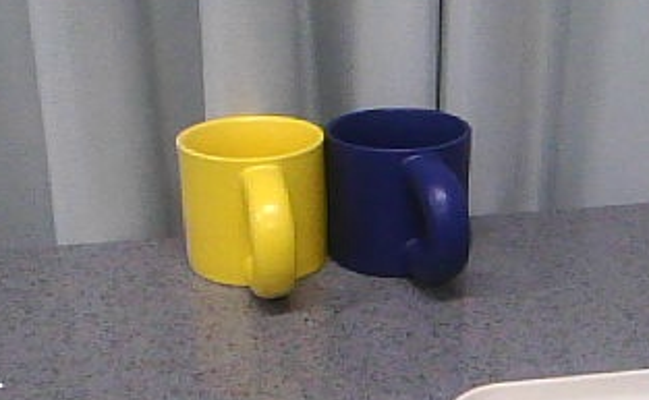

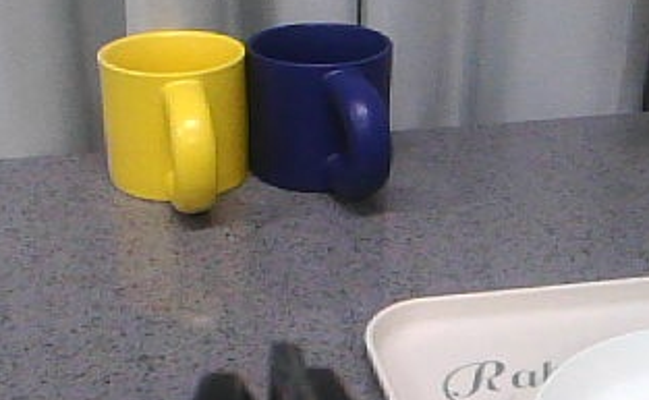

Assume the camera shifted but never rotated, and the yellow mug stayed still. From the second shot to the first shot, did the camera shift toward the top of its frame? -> yes
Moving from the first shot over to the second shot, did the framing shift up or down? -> down
